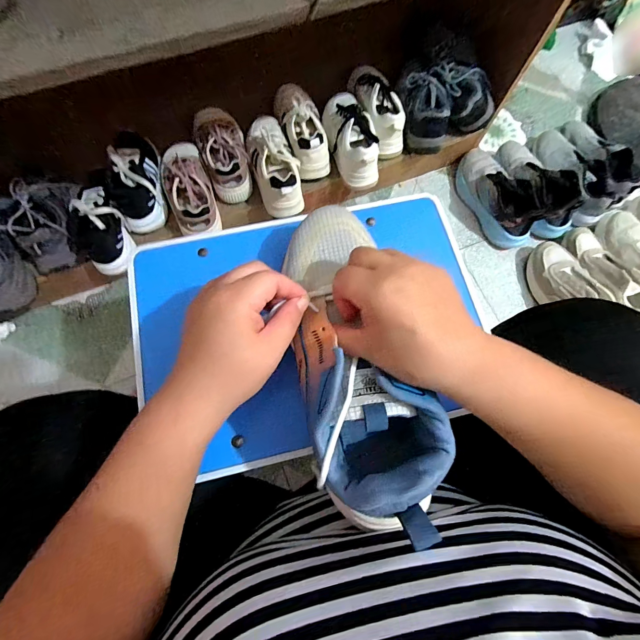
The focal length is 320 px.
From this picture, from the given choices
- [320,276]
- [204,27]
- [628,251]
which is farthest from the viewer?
[628,251]

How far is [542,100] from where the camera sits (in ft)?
3.360

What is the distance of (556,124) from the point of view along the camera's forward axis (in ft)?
3.284

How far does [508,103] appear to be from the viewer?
1.024 meters

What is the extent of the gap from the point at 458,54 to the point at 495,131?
300 millimetres

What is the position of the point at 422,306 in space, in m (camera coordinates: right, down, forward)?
(0.065, -0.009, 0.206)

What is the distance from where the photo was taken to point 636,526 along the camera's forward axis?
8.61 inches

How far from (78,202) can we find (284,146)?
42.2cm

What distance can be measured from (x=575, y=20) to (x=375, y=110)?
97.5 cm

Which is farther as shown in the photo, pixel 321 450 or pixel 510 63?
pixel 510 63

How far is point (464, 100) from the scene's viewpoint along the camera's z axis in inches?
29.13

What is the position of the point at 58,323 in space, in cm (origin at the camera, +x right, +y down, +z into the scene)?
(-61.0, 0.8, 75.6)

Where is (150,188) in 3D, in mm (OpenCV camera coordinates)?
(-341, -266, 652)

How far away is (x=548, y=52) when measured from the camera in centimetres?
103.5

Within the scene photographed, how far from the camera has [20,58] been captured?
395 millimetres

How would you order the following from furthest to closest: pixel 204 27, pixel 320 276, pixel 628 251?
1. pixel 628 251
2. pixel 204 27
3. pixel 320 276

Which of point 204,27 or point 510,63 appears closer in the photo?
point 204,27

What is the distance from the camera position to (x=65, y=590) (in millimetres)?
201

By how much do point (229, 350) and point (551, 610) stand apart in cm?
23.1

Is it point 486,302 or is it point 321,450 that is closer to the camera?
point 321,450

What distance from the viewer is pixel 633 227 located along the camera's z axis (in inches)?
32.25

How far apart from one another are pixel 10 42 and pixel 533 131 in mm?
1170

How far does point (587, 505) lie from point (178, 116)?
3.173 ft
